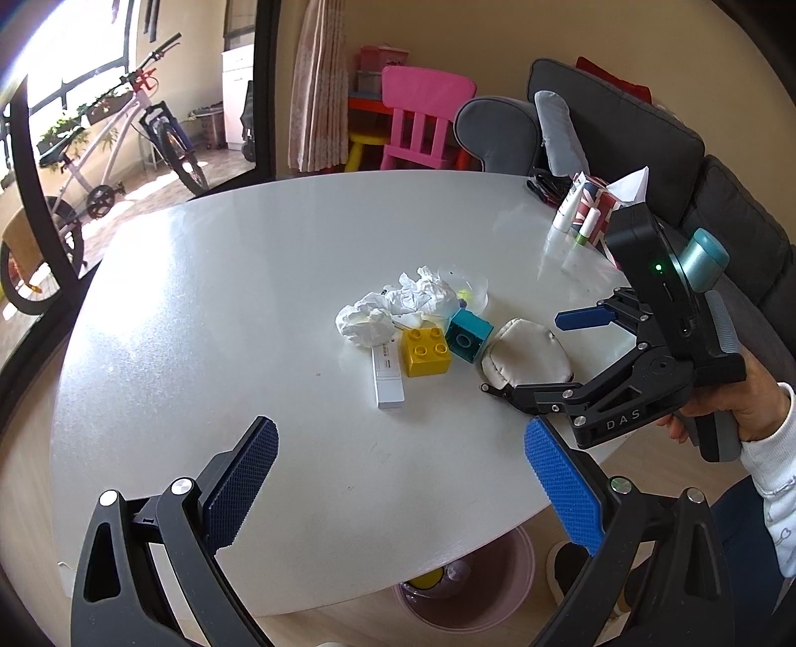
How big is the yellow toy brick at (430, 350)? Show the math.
Physical size ≈ 3.5 cm
Opposite edges: (401, 354), (448, 348)
Apparent size = sqrt((448 - 401)^2 + (354 - 348)^2) = 47 px
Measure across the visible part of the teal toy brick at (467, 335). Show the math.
Physical size ≈ 3.1 cm
Opposite edges: (449, 324), (483, 345)
Apparent size = sqrt((483 - 449)^2 + (345 - 324)^2) = 40 px
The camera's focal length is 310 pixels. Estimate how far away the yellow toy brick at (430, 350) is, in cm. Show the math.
Distance = focal length * physical size / apparent size = 310 * 3.5 / 47 = 23.1 cm
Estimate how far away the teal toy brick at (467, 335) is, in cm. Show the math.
Distance = focal length * physical size / apparent size = 310 * 3.1 / 40 = 24.0 cm
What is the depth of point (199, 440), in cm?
17.3
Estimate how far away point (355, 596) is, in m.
0.129
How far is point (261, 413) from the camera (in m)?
0.196
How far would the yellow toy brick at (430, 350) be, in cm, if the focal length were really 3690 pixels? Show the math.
Distance = focal length * physical size / apparent size = 3690 * 3.5 / 47 = 274.8 cm
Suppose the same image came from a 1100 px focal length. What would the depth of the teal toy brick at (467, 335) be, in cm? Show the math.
Distance = focal length * physical size / apparent size = 1100 * 3.1 / 40 = 85.2 cm
